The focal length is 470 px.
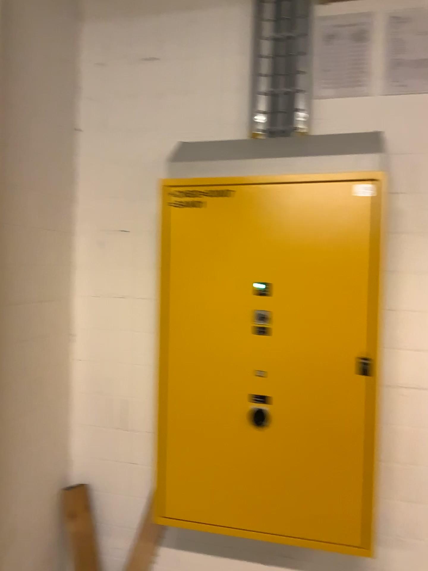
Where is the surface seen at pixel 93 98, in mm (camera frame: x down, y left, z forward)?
(-836, 552, 2191)

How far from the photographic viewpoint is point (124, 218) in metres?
2.18

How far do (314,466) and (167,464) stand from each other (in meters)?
0.55

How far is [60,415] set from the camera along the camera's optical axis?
2.01 metres

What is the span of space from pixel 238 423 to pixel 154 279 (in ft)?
2.50

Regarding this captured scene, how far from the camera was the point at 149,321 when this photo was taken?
2.15 meters

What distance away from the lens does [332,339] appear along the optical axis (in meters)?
1.62

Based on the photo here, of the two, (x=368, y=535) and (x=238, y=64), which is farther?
(x=238, y=64)

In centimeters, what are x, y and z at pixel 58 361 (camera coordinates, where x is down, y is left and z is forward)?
(34, 65, 199)

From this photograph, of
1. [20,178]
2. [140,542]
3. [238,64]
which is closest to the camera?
[20,178]

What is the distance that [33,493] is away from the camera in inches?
72.4

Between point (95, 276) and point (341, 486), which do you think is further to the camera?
point (95, 276)

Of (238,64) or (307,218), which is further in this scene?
(238,64)

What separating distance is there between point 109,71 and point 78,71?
161 mm

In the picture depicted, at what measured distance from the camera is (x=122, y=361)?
219 cm

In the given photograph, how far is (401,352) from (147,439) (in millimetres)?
1169

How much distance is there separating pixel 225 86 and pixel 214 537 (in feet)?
6.35

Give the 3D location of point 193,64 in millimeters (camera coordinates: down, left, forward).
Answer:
(-937, 84, 2074)

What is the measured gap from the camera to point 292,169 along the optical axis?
169 centimetres

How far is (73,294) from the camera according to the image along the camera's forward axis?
211cm

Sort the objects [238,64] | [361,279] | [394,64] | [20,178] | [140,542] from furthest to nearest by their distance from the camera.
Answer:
[140,542] > [238,64] > [394,64] > [20,178] > [361,279]

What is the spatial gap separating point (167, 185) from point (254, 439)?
1013 mm

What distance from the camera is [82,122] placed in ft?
7.04
